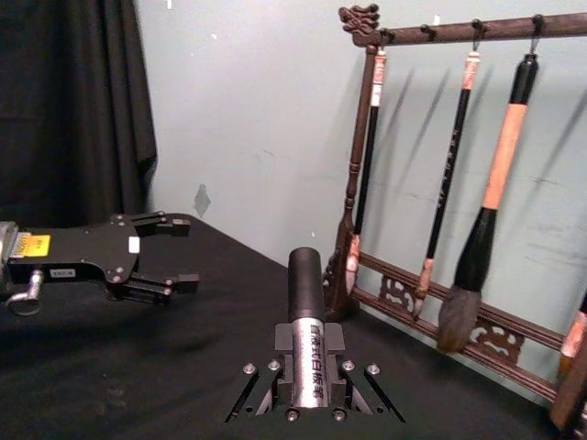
The spot at 38,247 and the spot at 138,343: which of them is farther from the lens?
Answer:
The spot at 138,343.
please estimate depth for the spot at 162,312
Answer:
0.459 m.
What's the z-distance of the spot at 105,109 from the camera?
Answer:
0.869 m.
Which is farther out, the spot at 222,205 or the spot at 267,73?
Answer:
The spot at 222,205.
Depth of the spot at 279,123 from the viewer?
Answer:
0.572 m.
How far is the spot at 267,73 located from the spot at 162,312?
Answer:
0.389 m.
